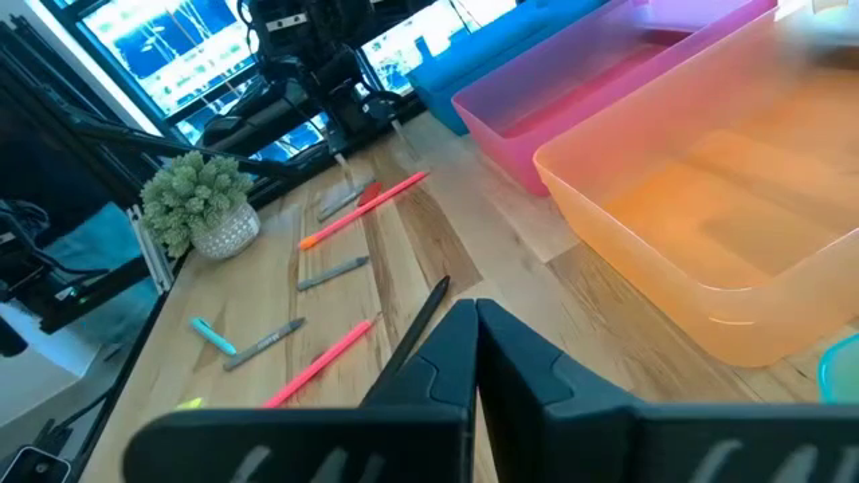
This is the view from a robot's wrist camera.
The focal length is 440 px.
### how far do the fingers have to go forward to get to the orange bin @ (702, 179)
approximately 21.8 centimeters

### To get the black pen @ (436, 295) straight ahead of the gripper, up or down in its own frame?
down

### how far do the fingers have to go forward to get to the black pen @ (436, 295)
approximately 21.7 centimeters

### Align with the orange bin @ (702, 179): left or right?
right

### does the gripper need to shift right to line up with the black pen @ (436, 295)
no

